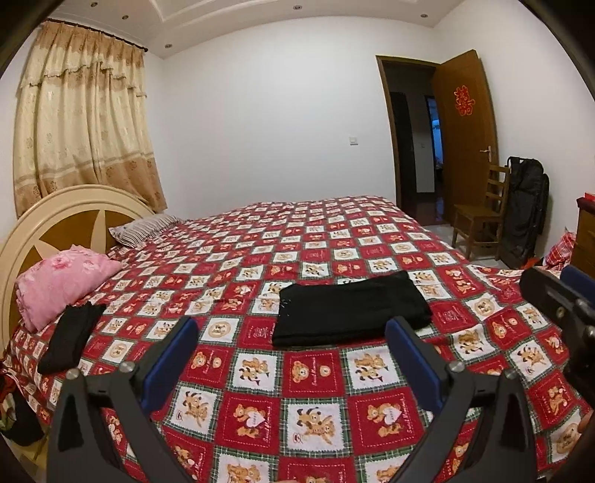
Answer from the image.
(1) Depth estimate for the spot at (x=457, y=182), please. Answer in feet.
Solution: 7 ft
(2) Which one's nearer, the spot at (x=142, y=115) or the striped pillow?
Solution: The striped pillow
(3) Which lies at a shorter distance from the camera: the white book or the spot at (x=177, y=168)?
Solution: No white book in this image
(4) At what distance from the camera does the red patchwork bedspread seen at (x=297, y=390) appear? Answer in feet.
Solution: 1 ft
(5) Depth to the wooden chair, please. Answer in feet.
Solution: 5 ft
